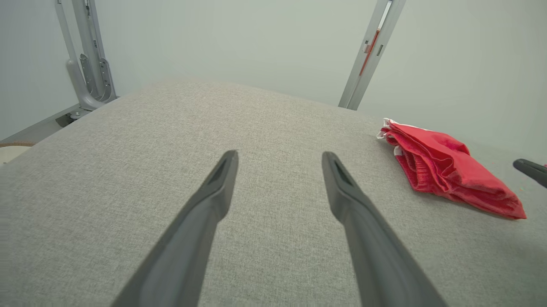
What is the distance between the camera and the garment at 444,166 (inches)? 10 in.
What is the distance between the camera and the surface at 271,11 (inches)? 27 in.
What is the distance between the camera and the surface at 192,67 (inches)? 32 in.
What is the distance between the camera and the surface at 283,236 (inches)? 8 in.
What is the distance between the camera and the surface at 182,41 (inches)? 30 in.
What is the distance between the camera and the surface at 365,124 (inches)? 17 in.
